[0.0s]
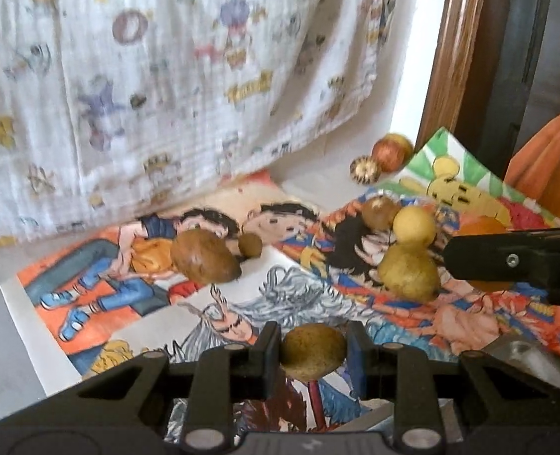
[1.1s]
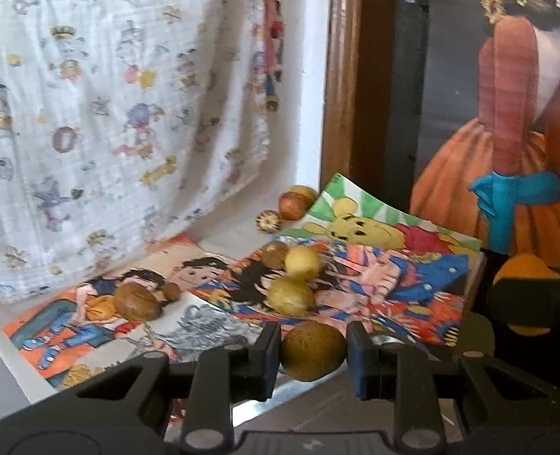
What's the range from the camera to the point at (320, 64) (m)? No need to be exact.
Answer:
0.80m
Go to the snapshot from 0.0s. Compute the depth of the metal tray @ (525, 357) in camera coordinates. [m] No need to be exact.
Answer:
0.28m
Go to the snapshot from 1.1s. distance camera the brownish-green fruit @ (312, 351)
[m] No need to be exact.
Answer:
0.14m
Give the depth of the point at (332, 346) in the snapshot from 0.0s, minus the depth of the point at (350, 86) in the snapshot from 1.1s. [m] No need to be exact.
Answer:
-0.63m
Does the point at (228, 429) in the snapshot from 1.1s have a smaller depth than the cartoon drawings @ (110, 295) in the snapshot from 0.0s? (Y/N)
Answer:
Y
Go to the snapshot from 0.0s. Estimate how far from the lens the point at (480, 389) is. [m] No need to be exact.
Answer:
0.07m
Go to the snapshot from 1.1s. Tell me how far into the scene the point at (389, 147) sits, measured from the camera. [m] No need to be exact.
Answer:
0.98m
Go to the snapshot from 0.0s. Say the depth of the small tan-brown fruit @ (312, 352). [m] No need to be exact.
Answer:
0.14m
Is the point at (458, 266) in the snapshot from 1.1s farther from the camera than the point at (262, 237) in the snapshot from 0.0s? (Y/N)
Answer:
Y
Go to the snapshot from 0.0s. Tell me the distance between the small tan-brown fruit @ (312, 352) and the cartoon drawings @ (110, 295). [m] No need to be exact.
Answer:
0.26m
